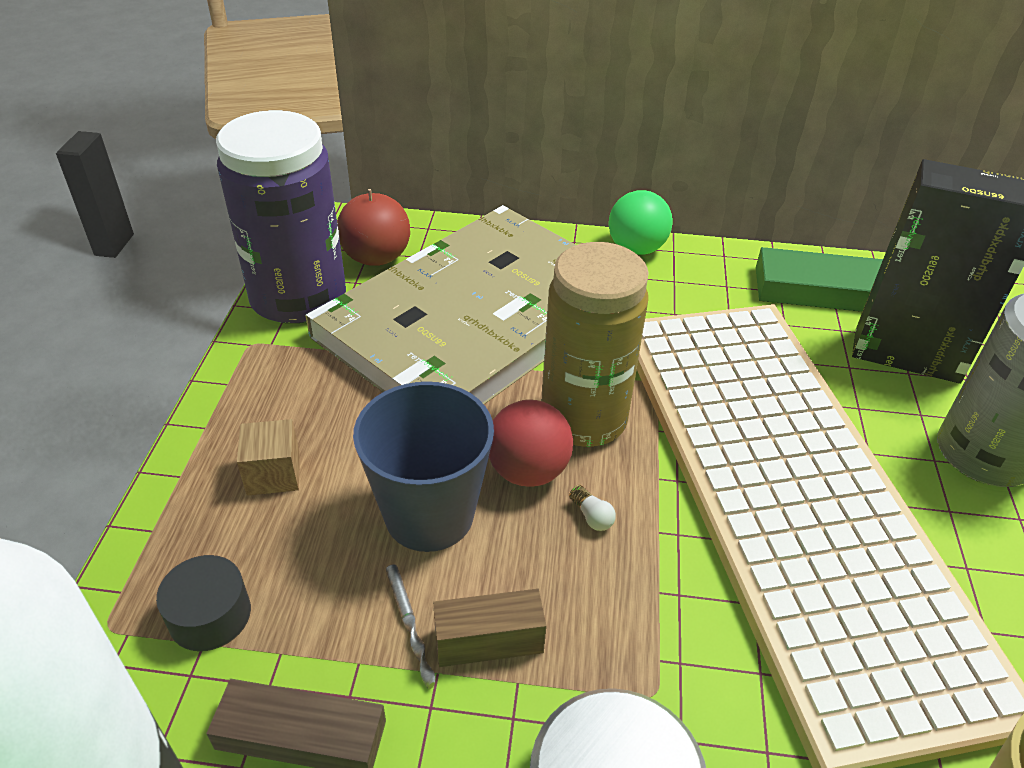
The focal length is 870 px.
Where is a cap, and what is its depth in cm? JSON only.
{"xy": [204, 602], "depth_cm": 47.8}
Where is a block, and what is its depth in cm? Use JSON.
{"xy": [297, 726], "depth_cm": 43.8}
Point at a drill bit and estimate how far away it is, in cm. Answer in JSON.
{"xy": [410, 623], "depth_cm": 49.5}
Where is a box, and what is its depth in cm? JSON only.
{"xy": [815, 278], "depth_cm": 71.5}
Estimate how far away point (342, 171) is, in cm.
211.3
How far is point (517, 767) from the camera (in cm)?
44.5
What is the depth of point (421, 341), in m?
0.644
